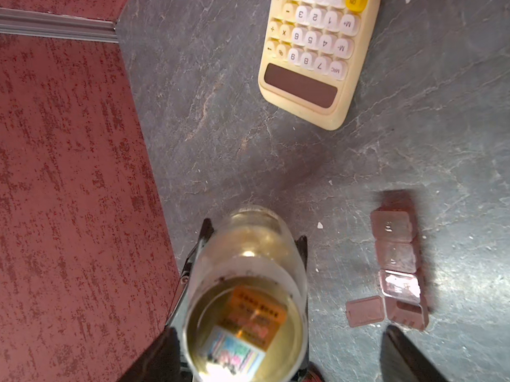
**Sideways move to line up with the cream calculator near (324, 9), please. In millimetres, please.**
right by 50 millimeters

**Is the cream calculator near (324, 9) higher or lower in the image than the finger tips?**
higher

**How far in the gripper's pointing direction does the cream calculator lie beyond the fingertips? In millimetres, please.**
255 millimeters

